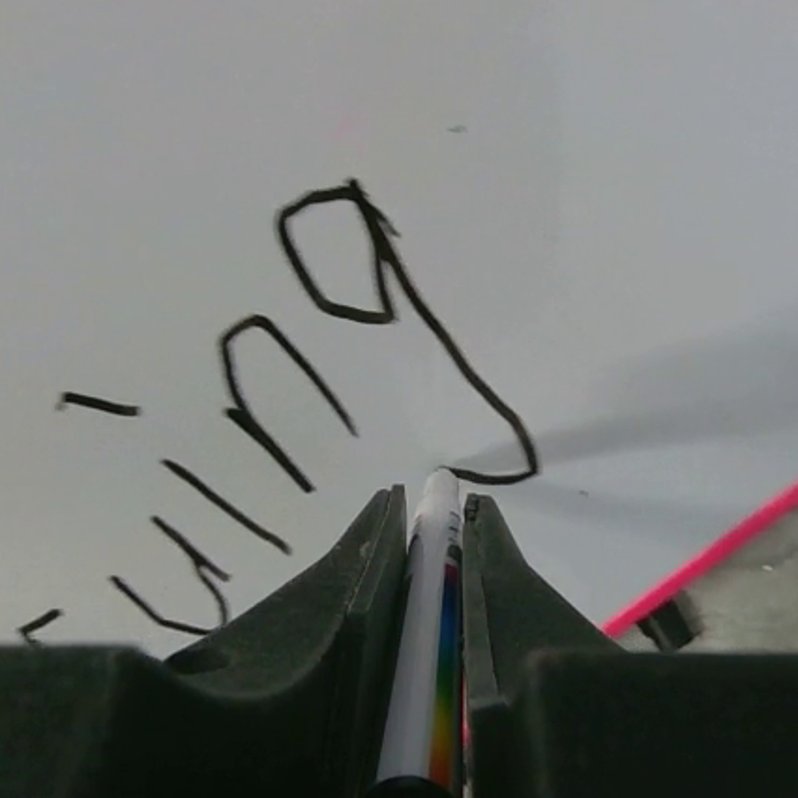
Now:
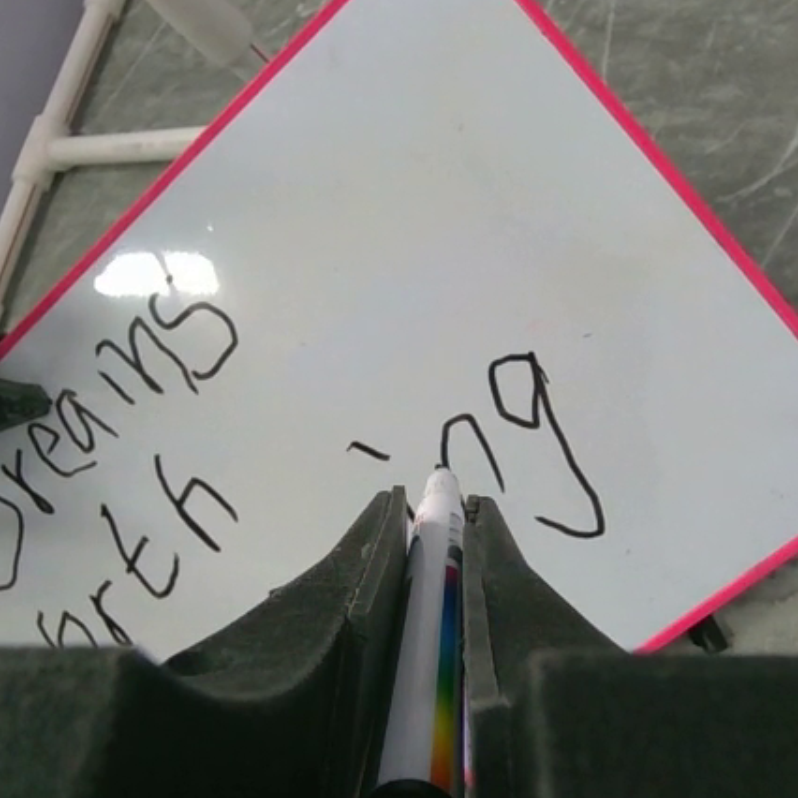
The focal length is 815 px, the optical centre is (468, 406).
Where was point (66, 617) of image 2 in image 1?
out of view
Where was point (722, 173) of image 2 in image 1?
out of view
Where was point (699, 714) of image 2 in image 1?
on the gripper
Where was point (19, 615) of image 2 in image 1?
out of view
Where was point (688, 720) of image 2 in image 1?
on the gripper
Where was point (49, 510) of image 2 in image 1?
out of view
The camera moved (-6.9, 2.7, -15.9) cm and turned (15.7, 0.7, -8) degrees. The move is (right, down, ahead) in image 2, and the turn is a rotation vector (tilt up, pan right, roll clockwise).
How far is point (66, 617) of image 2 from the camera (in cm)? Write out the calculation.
In image 1: out of view, so can't triangulate
Depth: about 40.1 cm
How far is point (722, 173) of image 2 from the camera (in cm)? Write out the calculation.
In image 1: out of view, so can't triangulate
Depth: about 43.8 cm
